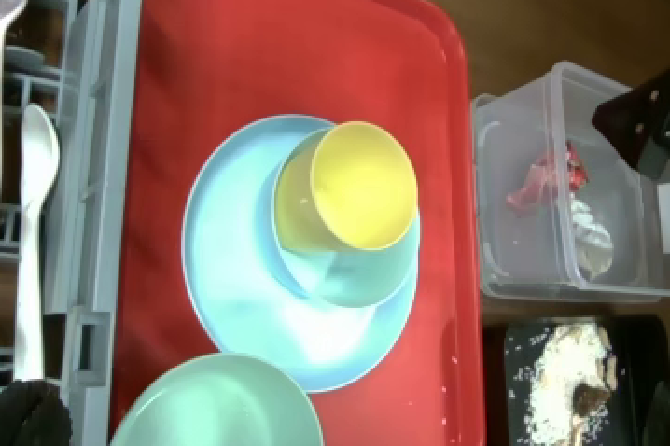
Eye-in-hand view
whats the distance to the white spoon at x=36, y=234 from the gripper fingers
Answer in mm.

About 255 millimeters.

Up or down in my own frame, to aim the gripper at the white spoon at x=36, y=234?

Down.

